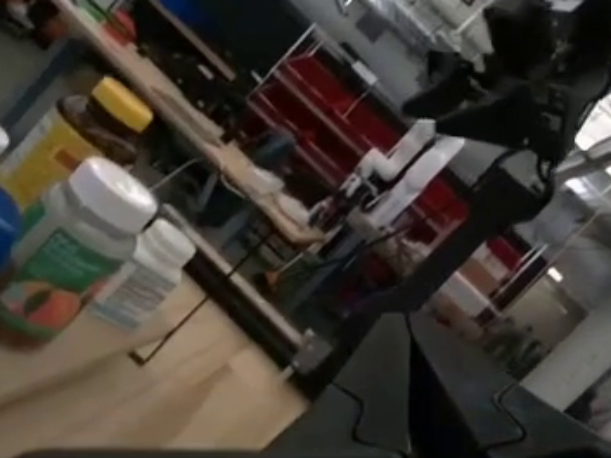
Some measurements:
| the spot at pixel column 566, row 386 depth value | 153.3 in |
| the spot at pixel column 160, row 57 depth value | 107.4 in |
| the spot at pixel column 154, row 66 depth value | 104.7 in |
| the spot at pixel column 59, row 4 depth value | 84.0 in |
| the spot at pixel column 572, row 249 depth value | 160.3 in |
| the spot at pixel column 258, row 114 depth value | 147.9 in |
